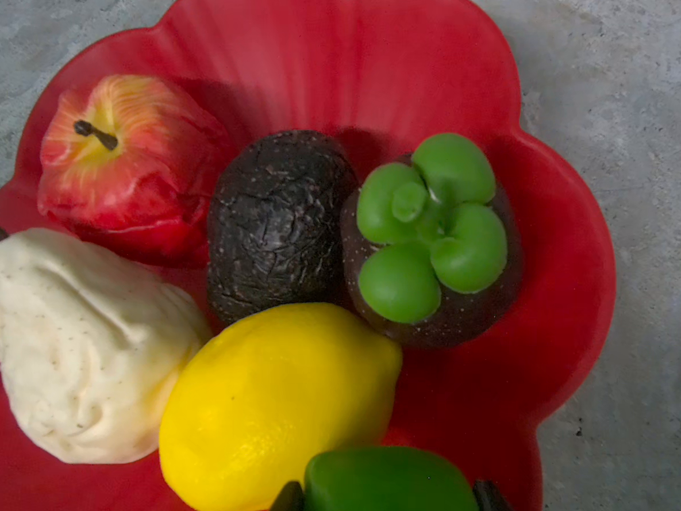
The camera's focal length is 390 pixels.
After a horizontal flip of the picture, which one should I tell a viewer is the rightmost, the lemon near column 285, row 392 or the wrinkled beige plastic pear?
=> the wrinkled beige plastic pear
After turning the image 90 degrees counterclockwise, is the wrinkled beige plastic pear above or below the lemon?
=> below
